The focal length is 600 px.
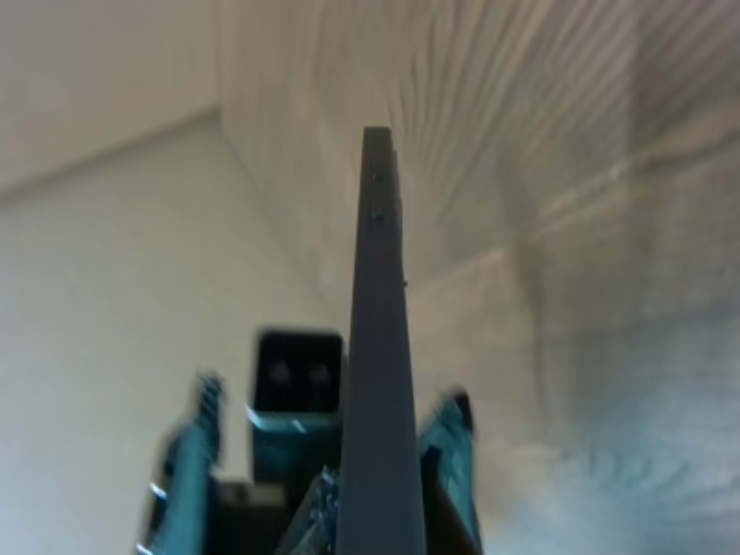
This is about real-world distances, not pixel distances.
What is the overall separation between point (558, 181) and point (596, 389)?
0.144 meters

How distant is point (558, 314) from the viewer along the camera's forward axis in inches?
14.41

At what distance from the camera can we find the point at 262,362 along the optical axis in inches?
10.75

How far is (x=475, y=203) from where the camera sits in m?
0.389

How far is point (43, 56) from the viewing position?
604 millimetres

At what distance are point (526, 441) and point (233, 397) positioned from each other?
48.7cm

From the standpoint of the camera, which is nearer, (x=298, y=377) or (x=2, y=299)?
(x=298, y=377)

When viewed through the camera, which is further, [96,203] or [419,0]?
[96,203]

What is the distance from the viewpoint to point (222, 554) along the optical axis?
220 millimetres

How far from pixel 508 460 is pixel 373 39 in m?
0.392

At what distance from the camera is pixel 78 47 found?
61.6 cm

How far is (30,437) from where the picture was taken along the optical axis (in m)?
0.800

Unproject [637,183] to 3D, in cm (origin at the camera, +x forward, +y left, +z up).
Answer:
(26.0, -11.9, 4.2)

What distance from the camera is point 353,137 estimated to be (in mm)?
512

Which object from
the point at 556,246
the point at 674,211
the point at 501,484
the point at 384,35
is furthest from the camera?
the point at 501,484

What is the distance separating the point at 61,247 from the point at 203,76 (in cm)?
31.5

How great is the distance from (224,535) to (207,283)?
69.6 centimetres

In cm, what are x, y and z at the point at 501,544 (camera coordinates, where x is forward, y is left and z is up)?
(73.4, -16.4, -33.5)

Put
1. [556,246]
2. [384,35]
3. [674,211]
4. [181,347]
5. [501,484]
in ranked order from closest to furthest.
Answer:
[674,211], [556,246], [384,35], [501,484], [181,347]

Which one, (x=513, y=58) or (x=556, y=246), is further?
(x=556, y=246)

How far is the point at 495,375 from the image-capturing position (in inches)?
19.57

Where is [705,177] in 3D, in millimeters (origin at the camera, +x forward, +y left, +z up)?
(228, -132, 39)

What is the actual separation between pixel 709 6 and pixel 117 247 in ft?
2.724
